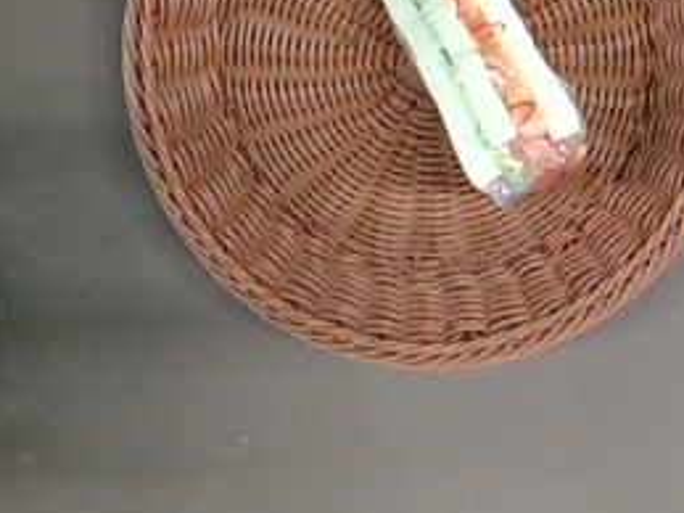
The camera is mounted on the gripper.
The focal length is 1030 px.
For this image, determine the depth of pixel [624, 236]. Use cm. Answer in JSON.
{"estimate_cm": 50.7}

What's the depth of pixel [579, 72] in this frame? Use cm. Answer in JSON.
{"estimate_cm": 51.2}

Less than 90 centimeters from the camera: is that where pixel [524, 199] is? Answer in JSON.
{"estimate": true}

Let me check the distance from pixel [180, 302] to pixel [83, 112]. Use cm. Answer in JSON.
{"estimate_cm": 11.5}

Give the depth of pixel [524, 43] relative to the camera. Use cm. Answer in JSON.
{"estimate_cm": 42.8}

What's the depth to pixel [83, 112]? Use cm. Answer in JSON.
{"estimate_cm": 56.0}

